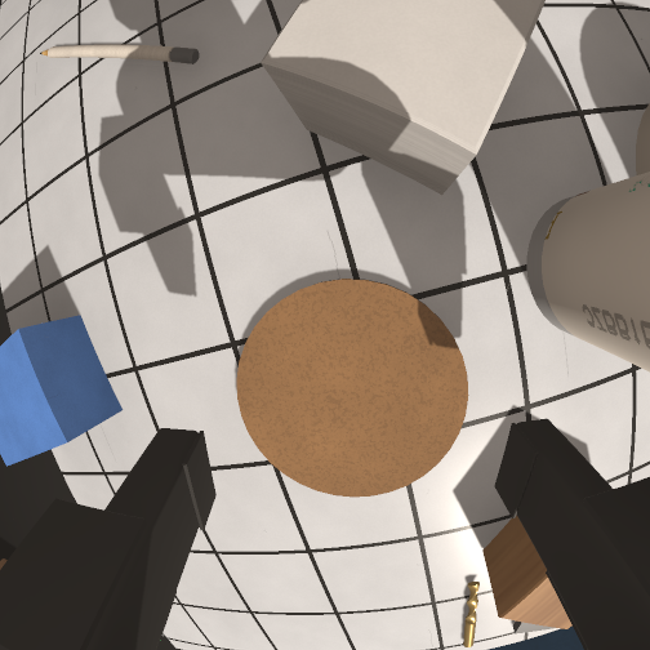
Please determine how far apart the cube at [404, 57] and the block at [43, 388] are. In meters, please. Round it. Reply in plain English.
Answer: As the crow flies, the cube at [404, 57] to the block at [43, 388] is 0.18 m.
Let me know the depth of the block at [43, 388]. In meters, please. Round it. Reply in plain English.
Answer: The distance from the camera to the block at [43, 388] is 0.13 m.
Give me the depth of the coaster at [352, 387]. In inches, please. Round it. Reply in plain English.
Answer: The range from the camera to the coaster at [352, 387] is 6 in.
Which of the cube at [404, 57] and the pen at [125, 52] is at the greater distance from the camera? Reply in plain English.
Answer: Measured from the camera, the farther of the cube at [404, 57] and the pen at [125, 52] is the pen.
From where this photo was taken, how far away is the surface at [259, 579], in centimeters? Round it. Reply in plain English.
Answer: From the viewpoint of this photo, the surface at [259, 579] is 18 cm away.
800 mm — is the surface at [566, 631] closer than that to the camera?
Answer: Yes.
